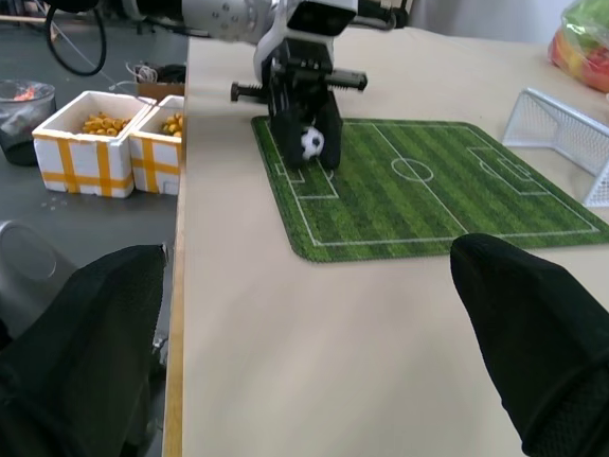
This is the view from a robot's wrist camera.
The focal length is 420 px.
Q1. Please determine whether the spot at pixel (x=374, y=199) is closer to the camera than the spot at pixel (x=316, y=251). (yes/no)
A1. no

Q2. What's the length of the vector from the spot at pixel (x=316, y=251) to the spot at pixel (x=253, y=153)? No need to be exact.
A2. That's roughly 13 cm.

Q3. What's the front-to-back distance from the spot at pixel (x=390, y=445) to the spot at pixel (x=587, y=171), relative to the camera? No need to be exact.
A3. Roughly 23 cm farther from the camera.

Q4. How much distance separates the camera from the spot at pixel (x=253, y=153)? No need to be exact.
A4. It's roughly 33 cm from the lens.

